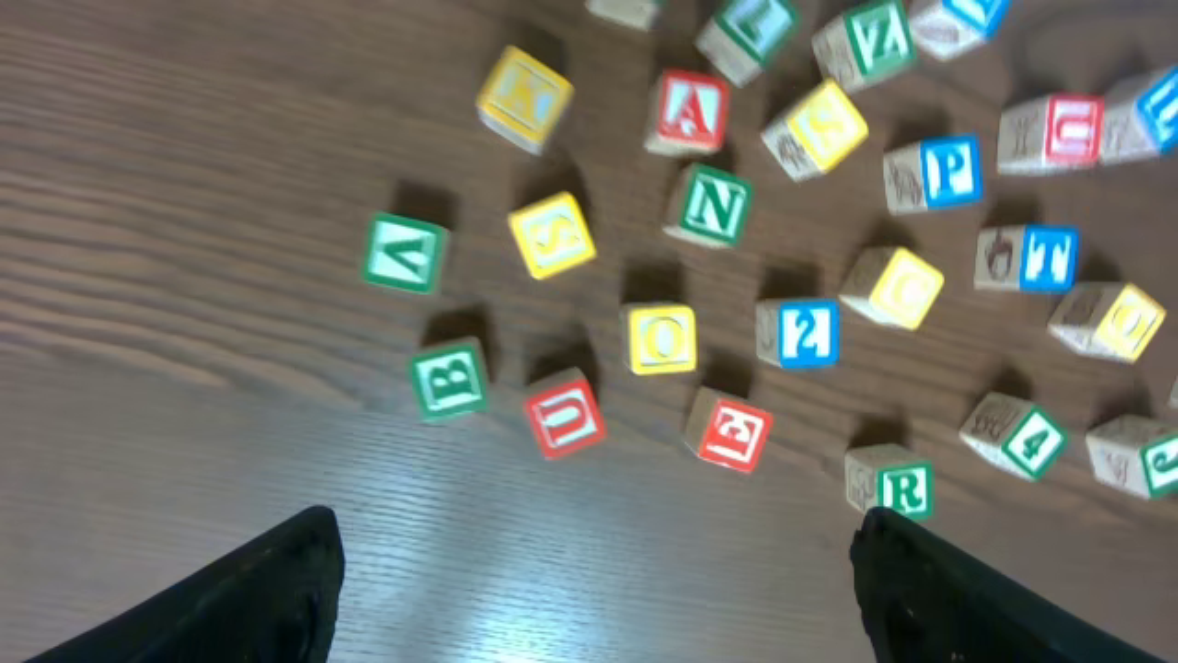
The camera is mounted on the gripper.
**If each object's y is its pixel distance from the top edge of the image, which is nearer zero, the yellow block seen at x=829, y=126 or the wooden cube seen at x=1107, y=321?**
the yellow block

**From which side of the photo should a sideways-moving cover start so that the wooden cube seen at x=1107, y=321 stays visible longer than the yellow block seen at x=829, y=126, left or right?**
left

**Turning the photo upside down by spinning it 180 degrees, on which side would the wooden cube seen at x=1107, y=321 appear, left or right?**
left

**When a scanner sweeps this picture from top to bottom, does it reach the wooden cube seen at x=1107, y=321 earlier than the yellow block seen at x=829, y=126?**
no

